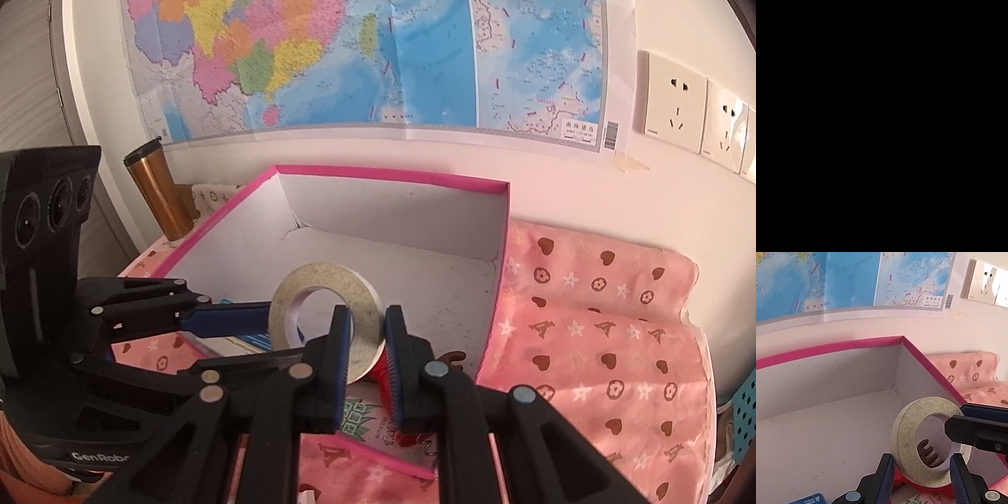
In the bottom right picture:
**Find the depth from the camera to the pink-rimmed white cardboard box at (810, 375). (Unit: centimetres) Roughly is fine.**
Roughly 27 cm.

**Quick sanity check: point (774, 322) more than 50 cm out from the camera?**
no

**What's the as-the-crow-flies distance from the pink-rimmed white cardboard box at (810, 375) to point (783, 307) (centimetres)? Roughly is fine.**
I get 11 cm.

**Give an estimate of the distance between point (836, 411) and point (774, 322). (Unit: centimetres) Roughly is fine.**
approx 17 cm

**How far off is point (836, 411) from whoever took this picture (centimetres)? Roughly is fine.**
It's roughly 30 cm from the lens.

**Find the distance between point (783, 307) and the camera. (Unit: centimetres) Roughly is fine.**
Roughly 24 cm from the viewpoint.

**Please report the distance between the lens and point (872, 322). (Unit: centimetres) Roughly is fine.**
Close to 31 cm.

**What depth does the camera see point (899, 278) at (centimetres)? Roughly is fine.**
It's about 28 cm away.

